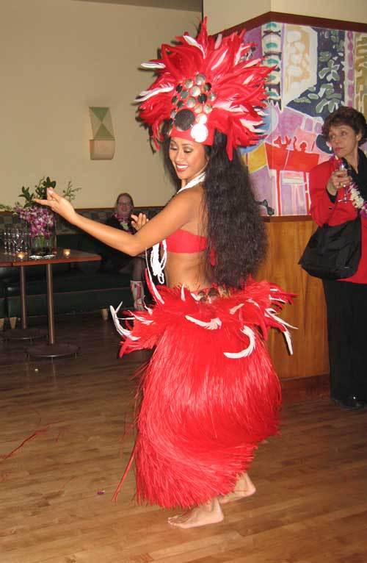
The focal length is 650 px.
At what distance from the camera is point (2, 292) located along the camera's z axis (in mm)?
5617

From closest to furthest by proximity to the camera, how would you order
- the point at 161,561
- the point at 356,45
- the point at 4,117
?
the point at 161,561, the point at 356,45, the point at 4,117

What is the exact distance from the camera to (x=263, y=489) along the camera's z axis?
102 inches

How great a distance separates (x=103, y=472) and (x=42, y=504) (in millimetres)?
351

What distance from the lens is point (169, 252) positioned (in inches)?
90.8

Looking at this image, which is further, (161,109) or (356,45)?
(356,45)

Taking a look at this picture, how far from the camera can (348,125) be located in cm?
336

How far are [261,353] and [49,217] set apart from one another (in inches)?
109

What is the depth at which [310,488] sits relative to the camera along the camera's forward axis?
2594 millimetres

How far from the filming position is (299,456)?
9.53 ft

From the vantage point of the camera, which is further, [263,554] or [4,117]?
[4,117]

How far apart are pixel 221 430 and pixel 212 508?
0.34 meters

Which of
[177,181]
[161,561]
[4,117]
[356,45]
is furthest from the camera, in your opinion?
[4,117]

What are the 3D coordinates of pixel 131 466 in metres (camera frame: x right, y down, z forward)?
(-0.23, 0.82, 2.88)

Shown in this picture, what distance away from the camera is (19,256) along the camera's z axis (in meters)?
4.63

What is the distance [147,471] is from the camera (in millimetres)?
2176

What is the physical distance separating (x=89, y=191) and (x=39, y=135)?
2.54 feet

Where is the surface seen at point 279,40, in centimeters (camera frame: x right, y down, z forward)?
(50, -126, 340)

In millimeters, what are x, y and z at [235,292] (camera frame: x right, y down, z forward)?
(188, 38, 2324)

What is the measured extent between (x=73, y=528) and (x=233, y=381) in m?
0.79

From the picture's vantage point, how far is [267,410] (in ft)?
7.57

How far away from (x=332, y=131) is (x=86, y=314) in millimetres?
3615

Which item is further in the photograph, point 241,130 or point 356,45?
point 356,45
